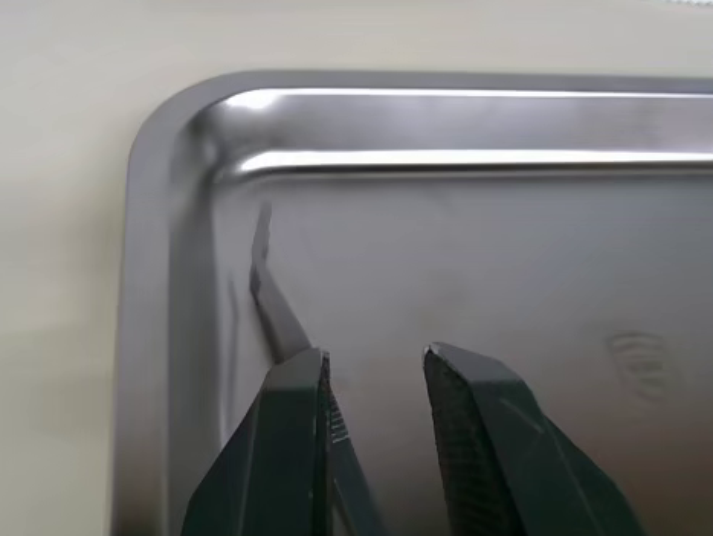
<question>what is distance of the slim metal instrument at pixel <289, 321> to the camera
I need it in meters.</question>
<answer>about 0.179 meters</answer>
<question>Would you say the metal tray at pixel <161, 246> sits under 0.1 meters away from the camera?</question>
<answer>no</answer>
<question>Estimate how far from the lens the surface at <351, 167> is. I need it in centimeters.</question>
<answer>about 23.2 centimeters</answer>
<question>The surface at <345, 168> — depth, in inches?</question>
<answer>about 9.1 inches</answer>
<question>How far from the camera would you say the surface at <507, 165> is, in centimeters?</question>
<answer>about 25.0 centimeters</answer>
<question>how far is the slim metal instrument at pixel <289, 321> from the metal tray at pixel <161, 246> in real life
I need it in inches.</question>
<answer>about 1.7 inches</answer>
